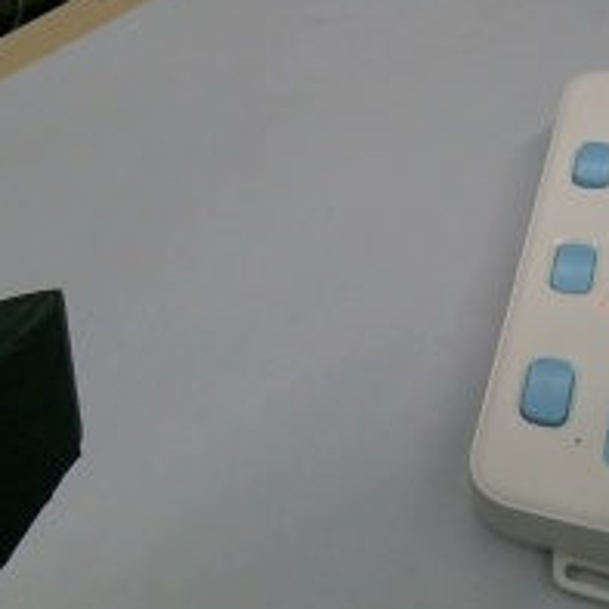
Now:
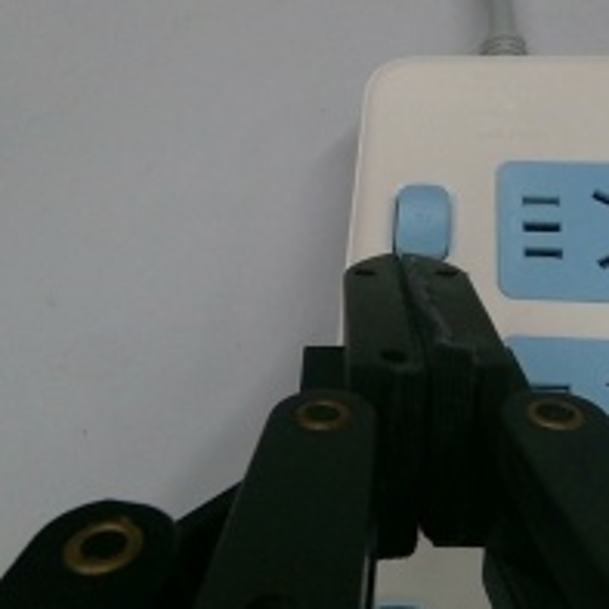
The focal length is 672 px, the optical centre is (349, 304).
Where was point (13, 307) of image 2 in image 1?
[305, 213]
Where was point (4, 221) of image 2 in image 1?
[302, 164]
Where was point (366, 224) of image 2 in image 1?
[555, 163]
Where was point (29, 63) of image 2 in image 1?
[325, 73]
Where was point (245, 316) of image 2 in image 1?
[459, 232]
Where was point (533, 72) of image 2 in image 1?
out of view
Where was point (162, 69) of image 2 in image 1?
[416, 81]
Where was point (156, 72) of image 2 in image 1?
[412, 83]
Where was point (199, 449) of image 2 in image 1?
[420, 304]
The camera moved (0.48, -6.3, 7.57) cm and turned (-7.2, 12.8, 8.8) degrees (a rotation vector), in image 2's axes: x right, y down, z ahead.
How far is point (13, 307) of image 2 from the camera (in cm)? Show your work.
In image 1: (305, 213)
Lens distortion: small
Without the rotation = (305, 213) rotated by (7.2, -12.8, -8.8) degrees = (125, 140)
Parallax in y = 140 - 307 = -167 px
Pixels from centre = 140 - 304 = -164 px
Depth = (focal length * move down - pixels from centre * move ahead) / parallax = (672 * (-6.3) - (-164) * 7.57) / (-167) = (-4233.6 - (-1241.48)) / (-167) = -2992.12 / (-167) = 17.9 cm
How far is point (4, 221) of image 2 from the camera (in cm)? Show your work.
In image 1: (302, 164)
Lens distortion: small
Without the rotation = (302, 164) rotated by (7.2, -12.8, -8.8) degrees = (112, 86)
Parallax in y = 86 - 221 = -135 px
Pixels from centre = 86 - 304 = -218 px
Depth = (focal length * move down - pixels from centre * move ahead) / parallax = (672 * (-6.3) - (-218) * 7.57) / (-135) = (-4233.6 - (-1650.26)) / (-135) = -2583.34 / (-135) = 19.1 cm
